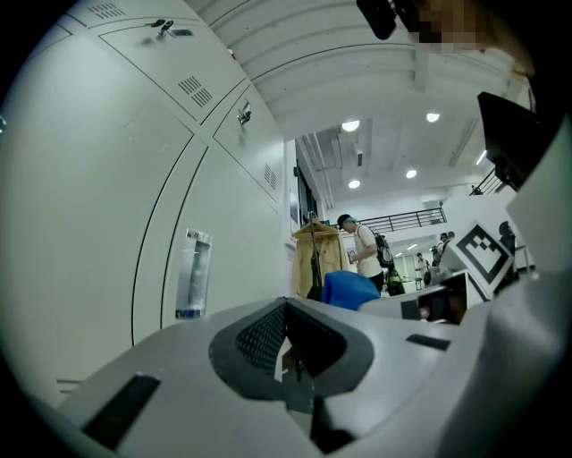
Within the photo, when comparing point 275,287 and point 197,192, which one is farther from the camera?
point 275,287

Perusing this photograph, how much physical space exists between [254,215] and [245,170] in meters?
0.107

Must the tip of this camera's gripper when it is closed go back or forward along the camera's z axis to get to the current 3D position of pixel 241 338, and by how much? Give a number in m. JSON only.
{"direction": "back", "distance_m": 0.053}

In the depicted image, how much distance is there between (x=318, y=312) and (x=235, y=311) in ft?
0.187

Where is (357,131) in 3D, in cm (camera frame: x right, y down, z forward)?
(218.9, -298.8, 321.4)

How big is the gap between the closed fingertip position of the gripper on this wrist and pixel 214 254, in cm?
13.6

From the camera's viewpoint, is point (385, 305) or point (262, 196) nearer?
point (385, 305)

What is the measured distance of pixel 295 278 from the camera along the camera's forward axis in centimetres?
139.4

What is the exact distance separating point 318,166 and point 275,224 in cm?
482.4

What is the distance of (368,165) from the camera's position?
415.8 cm

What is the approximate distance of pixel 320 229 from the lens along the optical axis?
1.304 m

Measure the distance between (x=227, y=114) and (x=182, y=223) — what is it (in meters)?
0.276

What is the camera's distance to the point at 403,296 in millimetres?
95

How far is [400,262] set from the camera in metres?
4.529

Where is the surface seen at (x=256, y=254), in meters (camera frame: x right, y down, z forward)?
(-0.061, 0.051, 0.280)

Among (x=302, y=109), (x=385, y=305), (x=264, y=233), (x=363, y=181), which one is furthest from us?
(x=363, y=181)

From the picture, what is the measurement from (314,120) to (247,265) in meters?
1.642

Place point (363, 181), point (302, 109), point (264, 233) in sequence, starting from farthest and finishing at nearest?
point (363, 181), point (302, 109), point (264, 233)

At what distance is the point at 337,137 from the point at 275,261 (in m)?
4.603

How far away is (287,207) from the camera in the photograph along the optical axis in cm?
184.0

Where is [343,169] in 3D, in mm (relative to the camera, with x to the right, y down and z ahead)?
(2180, -2271, 4529)

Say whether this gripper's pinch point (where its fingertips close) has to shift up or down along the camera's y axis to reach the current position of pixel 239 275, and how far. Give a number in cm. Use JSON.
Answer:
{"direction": "down", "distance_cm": 2.6}

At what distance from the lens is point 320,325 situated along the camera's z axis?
6.8 centimetres

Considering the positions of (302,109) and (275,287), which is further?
(302,109)

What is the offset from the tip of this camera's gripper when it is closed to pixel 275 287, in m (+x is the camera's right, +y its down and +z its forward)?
(-0.031, 0.092, 0.219)

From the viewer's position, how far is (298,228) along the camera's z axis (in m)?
2.086

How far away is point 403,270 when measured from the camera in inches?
173.61
